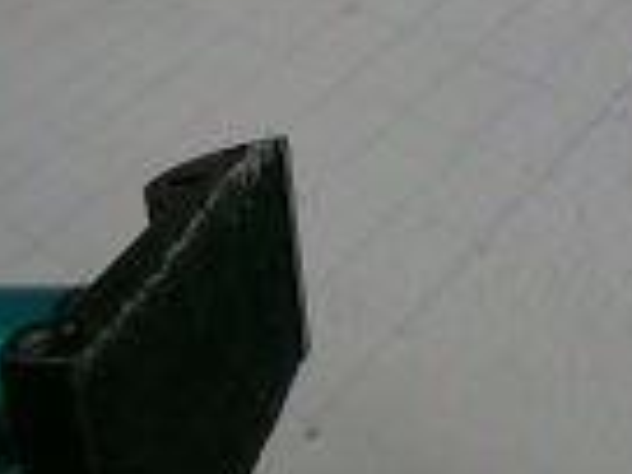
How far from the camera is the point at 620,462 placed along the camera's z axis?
0.532 feet

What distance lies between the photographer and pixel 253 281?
9.8cm

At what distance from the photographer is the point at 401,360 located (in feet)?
0.61

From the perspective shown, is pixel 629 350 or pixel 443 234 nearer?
pixel 629 350

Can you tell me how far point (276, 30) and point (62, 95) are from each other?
0.172ft

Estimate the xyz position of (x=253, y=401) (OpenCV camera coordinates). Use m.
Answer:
(-0.005, 0.015, 0.097)

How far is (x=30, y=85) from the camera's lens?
0.876 ft

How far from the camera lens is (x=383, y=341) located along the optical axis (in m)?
0.19

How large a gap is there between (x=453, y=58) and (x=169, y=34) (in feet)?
0.25

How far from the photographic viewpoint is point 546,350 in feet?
0.59

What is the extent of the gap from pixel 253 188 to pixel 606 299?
0.344 ft

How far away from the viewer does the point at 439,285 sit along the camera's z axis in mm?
196

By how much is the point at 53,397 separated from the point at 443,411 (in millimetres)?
115

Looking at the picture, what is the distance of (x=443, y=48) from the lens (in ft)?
0.80

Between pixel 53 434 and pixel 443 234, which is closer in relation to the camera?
pixel 53 434

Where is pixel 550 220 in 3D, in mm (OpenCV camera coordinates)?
(47, -3, 200)

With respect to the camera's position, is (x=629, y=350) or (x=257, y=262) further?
(x=629, y=350)

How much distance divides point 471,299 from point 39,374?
0.13 meters

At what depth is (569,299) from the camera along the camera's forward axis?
0.611ft

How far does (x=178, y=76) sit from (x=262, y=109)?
27mm

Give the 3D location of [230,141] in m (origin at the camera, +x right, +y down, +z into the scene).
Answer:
(-0.018, -0.022, 0.237)

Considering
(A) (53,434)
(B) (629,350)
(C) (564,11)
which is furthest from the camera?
(C) (564,11)

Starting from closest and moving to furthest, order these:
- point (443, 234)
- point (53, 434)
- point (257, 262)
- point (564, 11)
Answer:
point (53, 434) → point (257, 262) → point (443, 234) → point (564, 11)
